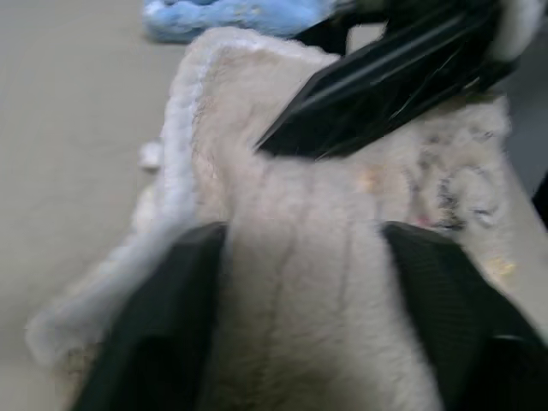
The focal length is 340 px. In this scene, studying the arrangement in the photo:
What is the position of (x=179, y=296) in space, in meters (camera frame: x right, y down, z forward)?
(-0.018, 0.017, 0.064)

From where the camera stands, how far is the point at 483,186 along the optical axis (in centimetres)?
11.0

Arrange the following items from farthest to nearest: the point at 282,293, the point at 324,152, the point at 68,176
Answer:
the point at 68,176, the point at 324,152, the point at 282,293

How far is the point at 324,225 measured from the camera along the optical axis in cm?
9.6

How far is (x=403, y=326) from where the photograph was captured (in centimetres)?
7.8

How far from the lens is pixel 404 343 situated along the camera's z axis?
0.08m

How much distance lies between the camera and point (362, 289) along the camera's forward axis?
0.08 m

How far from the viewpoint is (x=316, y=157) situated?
11.0cm

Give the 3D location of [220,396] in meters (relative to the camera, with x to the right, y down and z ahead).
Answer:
(-0.011, 0.039, 0.069)

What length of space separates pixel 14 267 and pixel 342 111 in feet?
0.40

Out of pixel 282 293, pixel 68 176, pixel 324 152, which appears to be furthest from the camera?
pixel 68 176

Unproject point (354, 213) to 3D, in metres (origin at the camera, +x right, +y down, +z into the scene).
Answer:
(0.024, 0.002, 0.102)

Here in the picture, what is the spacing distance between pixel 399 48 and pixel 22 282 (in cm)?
14.0

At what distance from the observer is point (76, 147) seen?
0.17m

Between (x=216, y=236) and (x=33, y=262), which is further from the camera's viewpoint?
(x=33, y=262)

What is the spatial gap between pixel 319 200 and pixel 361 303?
34 mm

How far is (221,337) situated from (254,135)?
6.4 cm

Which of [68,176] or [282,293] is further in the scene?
[68,176]

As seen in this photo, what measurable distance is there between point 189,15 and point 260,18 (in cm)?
6.0

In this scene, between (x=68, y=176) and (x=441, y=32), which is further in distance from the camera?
(x=68, y=176)

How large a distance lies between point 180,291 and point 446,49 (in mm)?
100

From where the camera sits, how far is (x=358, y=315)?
79mm

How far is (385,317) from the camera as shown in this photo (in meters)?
0.08
